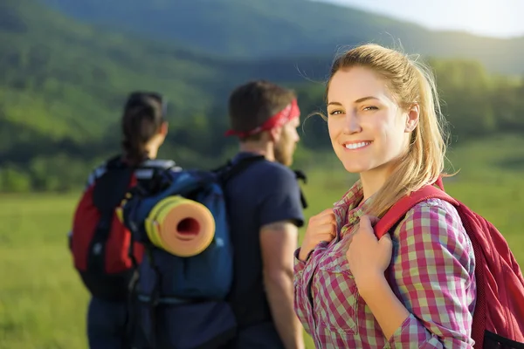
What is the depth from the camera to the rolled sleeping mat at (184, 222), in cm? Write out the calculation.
Edges: (144, 226), (215, 226)
Actual size across the line of sight ≈ 27.9 cm
Size in pixels = 215 − 144 = 71 px
Focal length ≈ 720 px
Depth = focal length × actual size / size in pixels = 720 × 27.9 / 71 = 282.9 cm
